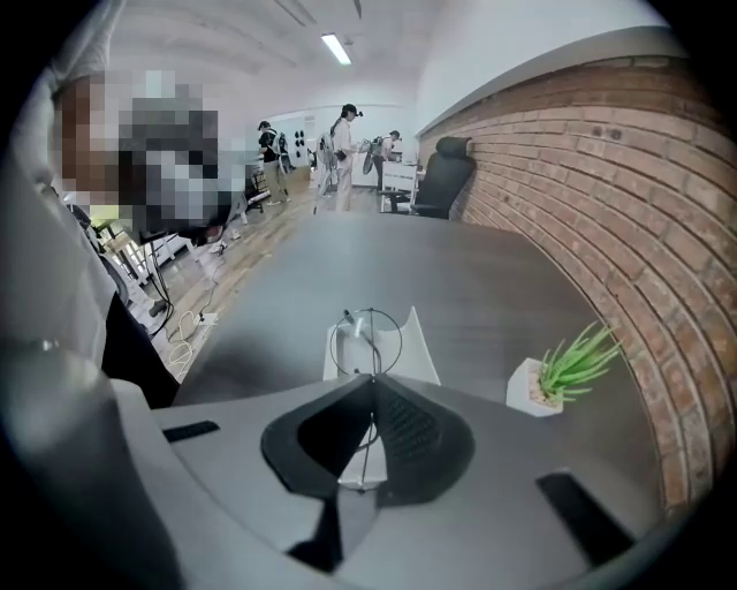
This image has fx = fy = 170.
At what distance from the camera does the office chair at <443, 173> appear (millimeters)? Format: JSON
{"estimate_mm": 1162}
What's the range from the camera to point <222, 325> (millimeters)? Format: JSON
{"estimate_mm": 216}
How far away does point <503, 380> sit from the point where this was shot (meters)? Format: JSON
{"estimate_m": 0.169}
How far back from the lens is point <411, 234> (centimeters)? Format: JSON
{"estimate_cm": 46.2}
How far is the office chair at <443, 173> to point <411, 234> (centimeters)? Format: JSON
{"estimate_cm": 112.6}
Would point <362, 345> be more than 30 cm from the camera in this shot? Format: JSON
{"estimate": false}
